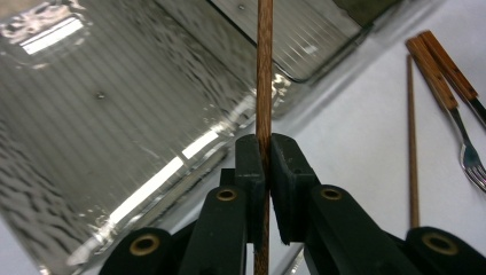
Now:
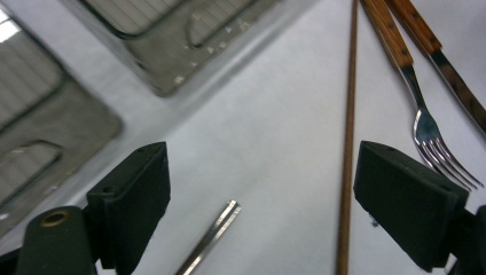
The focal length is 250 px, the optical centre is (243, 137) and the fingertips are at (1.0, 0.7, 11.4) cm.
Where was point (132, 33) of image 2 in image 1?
[299, 79]
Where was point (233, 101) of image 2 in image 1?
[325, 127]
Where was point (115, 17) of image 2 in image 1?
[288, 68]
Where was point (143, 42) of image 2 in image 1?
[302, 85]
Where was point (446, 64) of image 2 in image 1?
[481, 109]
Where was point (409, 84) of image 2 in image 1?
[456, 122]
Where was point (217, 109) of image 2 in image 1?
[313, 132]
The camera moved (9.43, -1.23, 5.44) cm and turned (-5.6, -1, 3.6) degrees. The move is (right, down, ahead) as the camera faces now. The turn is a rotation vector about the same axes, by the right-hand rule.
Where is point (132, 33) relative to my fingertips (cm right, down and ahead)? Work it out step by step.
Match in image 1: (299, 79)
Lens distortion: small
With the camera's turn undone = (299, 79) rotated by (5.6, 1, -3.6) degrees = (301, 49)
Disparity in x = 301 - 132 = 169 px
Pixels from centre = 301 - 243 = 58 px
Depth = (focal length · move right - pixels from centre · move ahead) / disparity = (250 · 9.43 - 58 · 5.44) / 169 = (2357.5 - 315.52) / 169 = 2041.98 / 169 = 12.1 cm
Right of the camera = (x - centre x) · depth / focal length = (132 - 243) · 12.1 / 250 = -5.4 cm
Down from the camera = (y - centre y) · depth / focal length = (33 - 137) · 12.1 / 250 = -5.0 cm
Offset = (right, down, depth) - fingertips = (-5.4, -5.0, 12.1) - (1.0, 0.7, 11.4) = (-6.4, -5.7, 0.7) cm
Would closing now pinch that exact spot? no
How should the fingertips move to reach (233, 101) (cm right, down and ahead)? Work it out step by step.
Match in image 1: (325, 127)
Lens distortion: small
With the camera's turn undone = (325, 127) rotated by (5.6, 1, -3.6) degrees = (329, 97)
Disparity in x = 329 - 233 = 96 px
Pixels from centre = 329 - 243 = 86 px
Depth = (focal length · move right - pixels from centre · move ahead) / disparity = (250 · 9.43 - 86 · 5.44) / 96 = (2357.5 - 467.84) / 96 = 1889.66 / 96 = 19.7 cm
Right of the camera = (x - centre x) · depth / focal length = (233 - 243) · 19.7 / 250 = -0.8 cm
Down from the camera = (y - centre y) · depth / focal length = (101 - 137) · 19.7 / 250 = -2.8 cm
Offset = (right, down, depth) - fingertips = (-0.8, -2.8, 19.7) - (1.0, 0.7, 11.4) = (-1.8, -3.5, 8.3) cm
Would closing now pinch that exact spot? no
